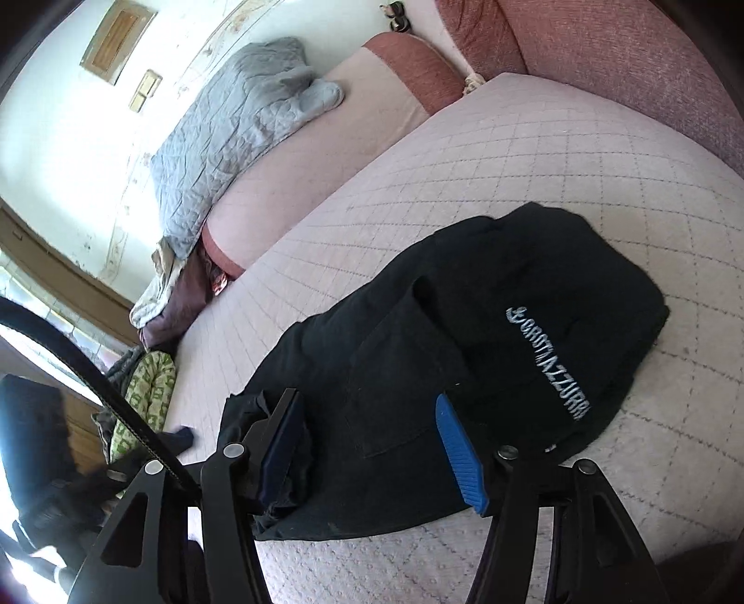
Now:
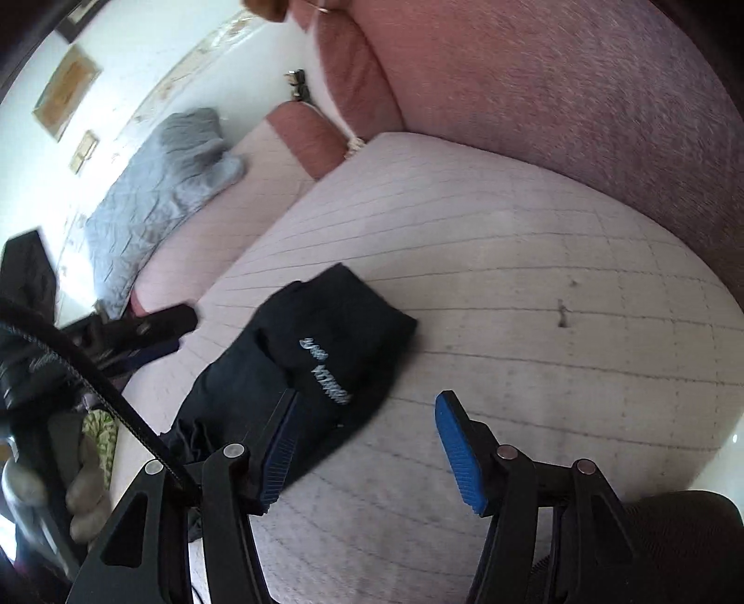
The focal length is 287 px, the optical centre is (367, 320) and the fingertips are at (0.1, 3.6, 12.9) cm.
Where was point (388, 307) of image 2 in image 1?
[649, 283]
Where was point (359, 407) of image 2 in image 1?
[593, 421]
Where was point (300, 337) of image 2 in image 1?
[504, 303]
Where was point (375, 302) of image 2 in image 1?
[627, 269]
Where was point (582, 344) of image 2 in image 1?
out of view
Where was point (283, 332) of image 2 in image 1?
[465, 290]
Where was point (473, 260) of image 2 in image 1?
[690, 241]
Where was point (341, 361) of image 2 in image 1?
[576, 351]
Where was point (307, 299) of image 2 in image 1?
[511, 247]
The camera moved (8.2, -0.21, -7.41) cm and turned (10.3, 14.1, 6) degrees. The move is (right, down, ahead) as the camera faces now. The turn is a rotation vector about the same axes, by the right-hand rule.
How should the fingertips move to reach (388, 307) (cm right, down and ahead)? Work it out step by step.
Same point in image 1: (649, 283)
Lens distortion: too large to triangulate
Estimated depth ≈ 18.6 cm
Right of the camera = (x - centre x) × depth / focal length = (388 - 367) × 18.6 / 287 = 1.4 cm
Down from the camera = (y - centre y) × depth / focal length = (307 - 320) × 18.6 / 287 = -0.8 cm
From the fingertips = (right, down, depth) - fingertips = (1.4, -0.8, 18.6) - (0.1, 3.6, 12.9) = (1.3, -4.4, 5.7) cm
Is that point where the fingertips would close? no
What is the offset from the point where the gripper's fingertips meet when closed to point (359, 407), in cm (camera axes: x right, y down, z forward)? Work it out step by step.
Same point in image 1: (593, 421)
Lens distortion: too large to triangulate
Estimated depth ≈ 17.9 cm
Right of the camera ≈ -0.5 cm
Down from the camera ≈ 5.6 cm
From the fingertips = (right, down, depth) - fingertips = (-0.5, 5.6, 17.9) - (0.1, 3.6, 12.9) = (-0.6, 2.0, 5.0) cm
Is that point where the fingertips would close? no
